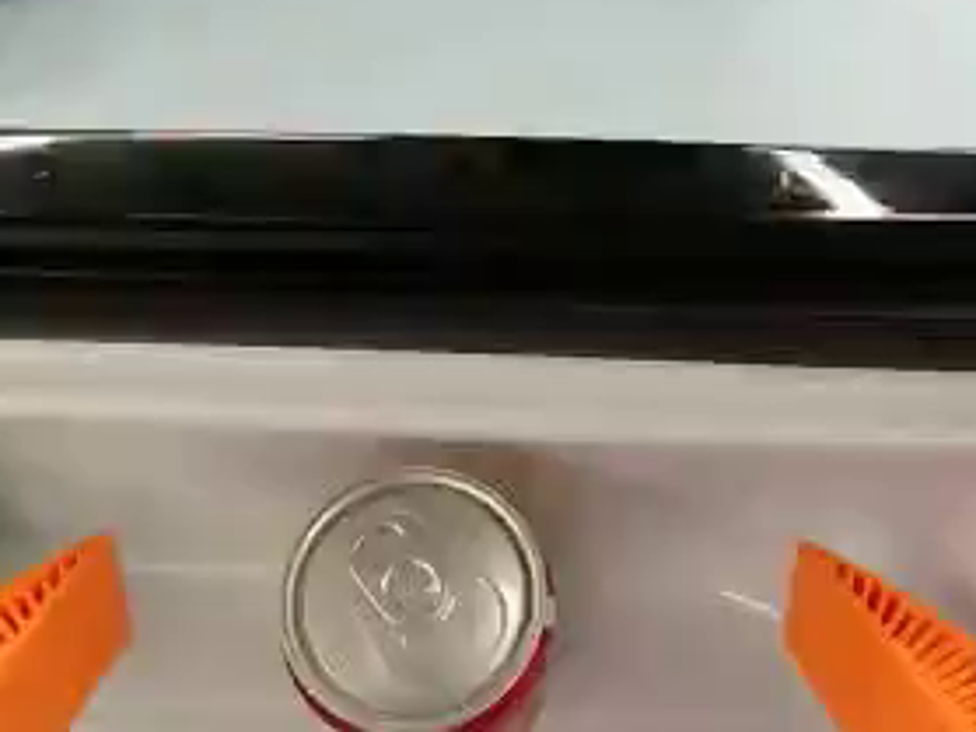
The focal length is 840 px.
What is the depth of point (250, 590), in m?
0.245
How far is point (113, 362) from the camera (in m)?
0.142
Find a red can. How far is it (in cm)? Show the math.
Location: (414, 583)
Edge pixels: (285, 628), (550, 628)
Span in the image = 550 - 285 = 265 px
Physical span ~ 5.2 cm
Depth = focal length * physical span / span in the image = 840 * 5.2 / 265 = 16.5 cm
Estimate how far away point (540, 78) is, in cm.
132.0
